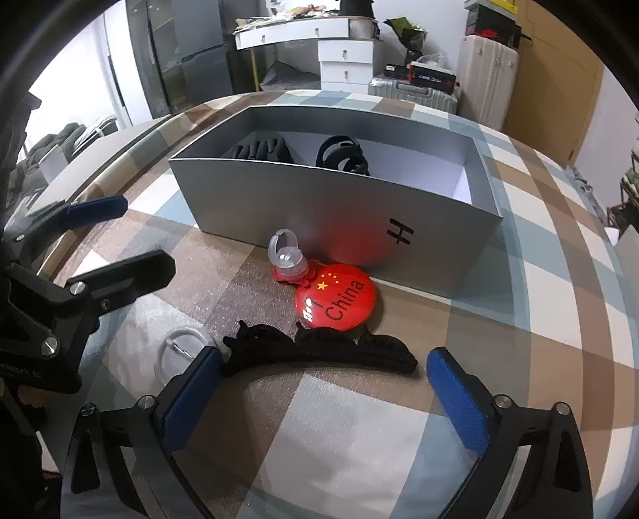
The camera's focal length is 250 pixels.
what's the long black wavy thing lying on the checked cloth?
It looks like a long black hair clip with a scalloped edge.
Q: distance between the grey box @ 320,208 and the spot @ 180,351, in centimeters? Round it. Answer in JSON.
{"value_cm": 11}
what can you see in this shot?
An open grey box with black items inside, a red round item with a clear cap, a wavy black clip and a clear ring on a checked tablecloth, with black and blue gripper jaws at the edges and white drawers and suitcases behind.
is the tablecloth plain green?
No, it's checked in brown, blue and white.
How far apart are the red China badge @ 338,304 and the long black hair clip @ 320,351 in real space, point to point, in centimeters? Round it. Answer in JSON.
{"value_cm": 3}
